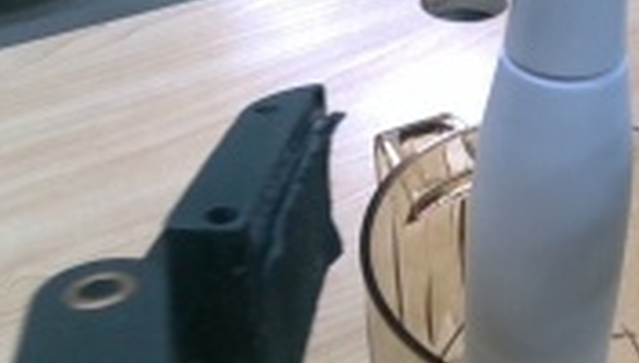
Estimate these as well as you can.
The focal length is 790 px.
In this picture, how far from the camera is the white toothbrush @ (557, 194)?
12.5 centimetres.
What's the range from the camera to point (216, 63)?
40.0 centimetres.
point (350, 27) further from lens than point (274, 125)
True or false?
True.
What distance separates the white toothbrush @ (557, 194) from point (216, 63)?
29.5 centimetres.
